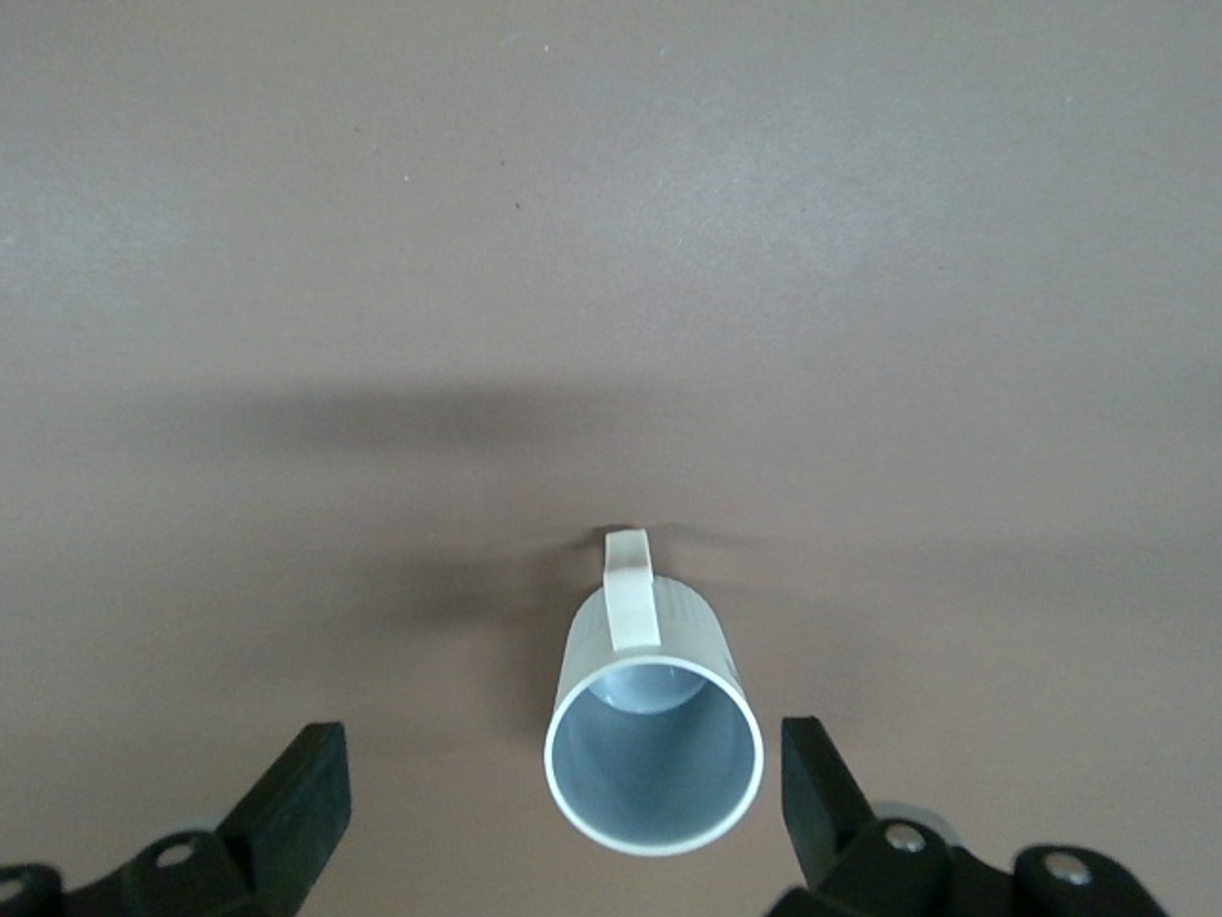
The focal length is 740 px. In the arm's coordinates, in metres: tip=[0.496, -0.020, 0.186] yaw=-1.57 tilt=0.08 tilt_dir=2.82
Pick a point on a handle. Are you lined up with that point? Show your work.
Handle: pixel (631, 583)
Going straight down, the gripper lands at: (598, 511)
Error right in the image ≈ 0.014 m
Error up in the image ≈ -0.013 m
Image right, in the arm's axes = (cos(yaw), sin(yaw)) = (cos(-1.57), sin(-1.57)) = (0.001, -1.000)
Image up, in the arm's axes = (-sin(yaw), cos(yaw)) = (1.000, 0.001)
Move = error right × image right + error up × image up = 0.014 × (0.001, -1.000) + (-0.013) × (1.000, 0.001) = (-0.013, -0.014) m
Goal = tip + move = (0.496, -0.020) + (-0.013, -0.014) = (0.483, -0.034) m
Distance to move = √((-0.013)² + (-0.014)²) = 0.019 m
Lined up (within 0.02 m)? 0.019 < 0.02, so yes
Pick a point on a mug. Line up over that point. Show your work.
Mug: pixel (652, 736)
Going straight down, the gripper lands at: (598, 511)
Error right in the image ≈ 0.024 m
Error up in the image ≈ -0.106 m
Image right, in the arm's axes = (cos(yaw), sin(yaw)) = (cos(-1.57), sin(-1.57)) = (0.001, -1.000)
Image up, in the arm's axes = (-sin(yaw), cos(yaw)) = (1.000, 0.001)
Move = error right × image right + error up × image up = 0.024 × (0.001, -1.000) + (-0.106) × (1.000, 0.001) = (-0.106, -0.024) m
Goal = tip + move = (0.496, -0.020) + (-0.106, -0.024) = (0.390, -0.044) m
Distance to move = √((-0.106)² + (-0.024)²) = 0.109 m
Lined up before the move (within 0.02 m)? 0.109 ≥ 0.02, so no
